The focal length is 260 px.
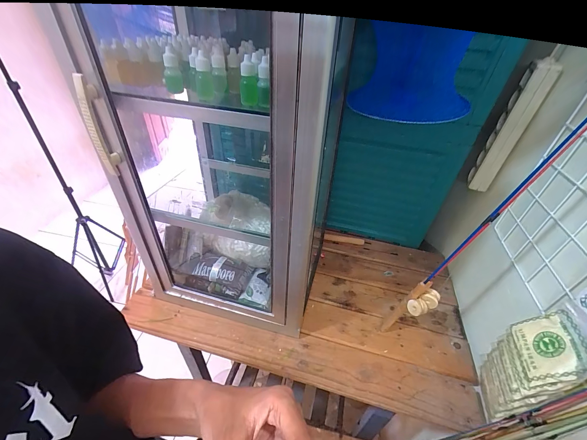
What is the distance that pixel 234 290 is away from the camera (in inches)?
23.62

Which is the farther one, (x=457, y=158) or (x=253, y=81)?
(x=457, y=158)

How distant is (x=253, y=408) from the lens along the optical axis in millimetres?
223

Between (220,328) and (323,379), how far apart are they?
246 mm

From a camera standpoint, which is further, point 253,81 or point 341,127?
point 341,127

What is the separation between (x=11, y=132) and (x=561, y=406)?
2.511m

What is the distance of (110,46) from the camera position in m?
0.382

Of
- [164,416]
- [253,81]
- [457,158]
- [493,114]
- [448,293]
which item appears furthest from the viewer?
[448,293]

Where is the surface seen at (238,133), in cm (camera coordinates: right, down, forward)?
(-15.5, -24.4, 75.0)

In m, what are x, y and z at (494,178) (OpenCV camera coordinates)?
(0.480, -0.100, 0.634)

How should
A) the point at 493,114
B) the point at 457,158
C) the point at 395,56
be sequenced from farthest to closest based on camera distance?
the point at 457,158, the point at 493,114, the point at 395,56

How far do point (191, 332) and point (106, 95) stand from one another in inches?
18.74

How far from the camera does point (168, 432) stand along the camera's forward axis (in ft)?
0.922

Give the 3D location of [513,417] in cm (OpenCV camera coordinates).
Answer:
(34.3, 30.7, 41.2)

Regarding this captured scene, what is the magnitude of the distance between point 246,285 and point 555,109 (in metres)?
0.740

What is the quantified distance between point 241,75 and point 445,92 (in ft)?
1.315

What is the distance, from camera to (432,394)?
1.701 ft

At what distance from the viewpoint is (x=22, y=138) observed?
162.1 centimetres

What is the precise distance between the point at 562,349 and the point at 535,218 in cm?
23.3

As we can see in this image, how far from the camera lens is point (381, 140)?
0.630 meters

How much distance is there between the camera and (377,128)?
597 millimetres

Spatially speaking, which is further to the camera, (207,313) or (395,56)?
(207,313)

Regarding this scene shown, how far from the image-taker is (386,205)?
0.776 metres
